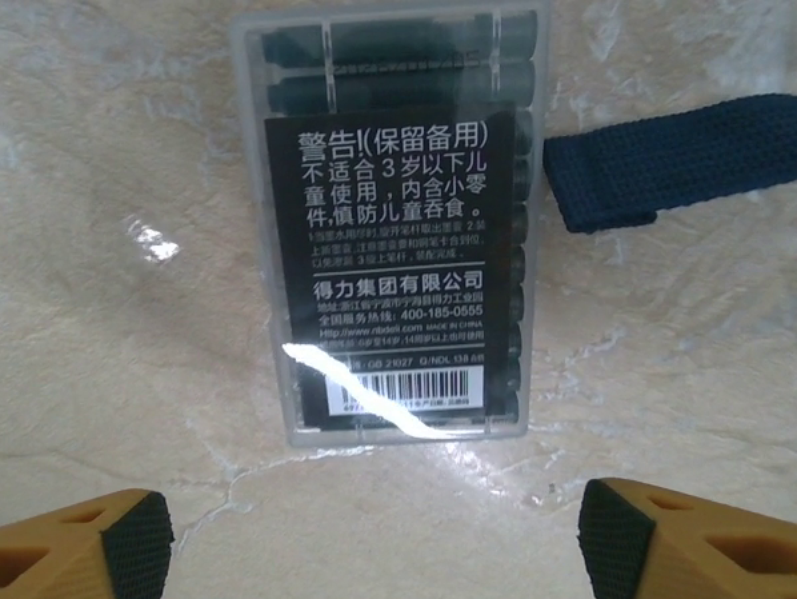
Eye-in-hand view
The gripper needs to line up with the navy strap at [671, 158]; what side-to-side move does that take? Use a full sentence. The arm's lateral step to align the jaws with the navy strap at [671, 158] is 0.06 m to the right.
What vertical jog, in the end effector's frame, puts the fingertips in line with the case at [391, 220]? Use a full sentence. To bring the jaws onto the case at [391, 220] vertically in the wrist view, the gripper should travel 0.04 m up.
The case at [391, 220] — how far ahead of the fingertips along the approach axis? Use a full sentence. The forward offset of the case at [391, 220] from the gripper's fingertips along the tool axis is 0.03 m.
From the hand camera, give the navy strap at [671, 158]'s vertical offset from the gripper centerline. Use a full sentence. To bring the jaws onto the navy strap at [671, 158] vertically in the wrist view, the gripper should travel 0.06 m up.
